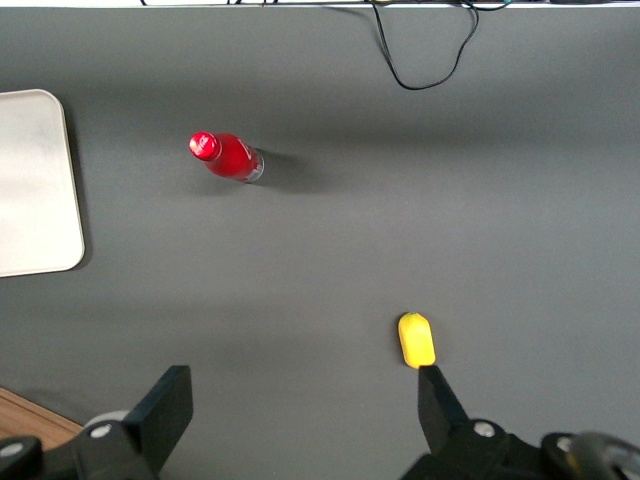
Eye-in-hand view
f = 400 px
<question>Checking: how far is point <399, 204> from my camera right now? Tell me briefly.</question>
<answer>Roughly 23.7 inches from the viewpoint.</answer>
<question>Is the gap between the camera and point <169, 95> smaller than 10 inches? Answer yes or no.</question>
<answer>no</answer>
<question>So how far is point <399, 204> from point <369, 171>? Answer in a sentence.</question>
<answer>It's about 2.7 inches.</answer>
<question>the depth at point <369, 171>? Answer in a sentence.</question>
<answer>It's 23.6 inches away.</answer>
